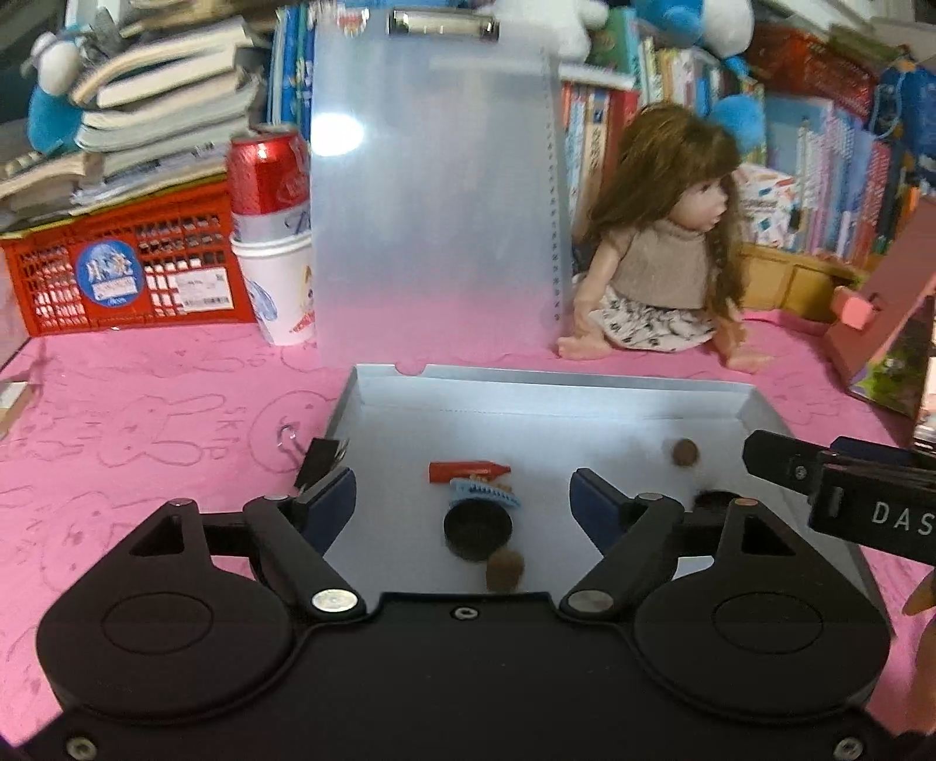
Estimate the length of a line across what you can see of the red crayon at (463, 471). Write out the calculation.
Physical size ~ 4.7 cm
Edges: (428, 472), (510, 471)
Apparent size = sqrt((510 - 428)**2 + (472 - 471)**2) = 82 px
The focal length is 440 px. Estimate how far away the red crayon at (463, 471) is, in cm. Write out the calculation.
Depth = focal length * physical size / apparent size = 440 * 4.7 / 82 = 25.2 cm
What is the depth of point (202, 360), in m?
0.333
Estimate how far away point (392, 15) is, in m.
0.279
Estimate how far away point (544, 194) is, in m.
0.364
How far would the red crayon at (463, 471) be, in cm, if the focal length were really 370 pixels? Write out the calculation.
Depth = focal length * physical size / apparent size = 370 * 4.7 / 82 = 21.2 cm
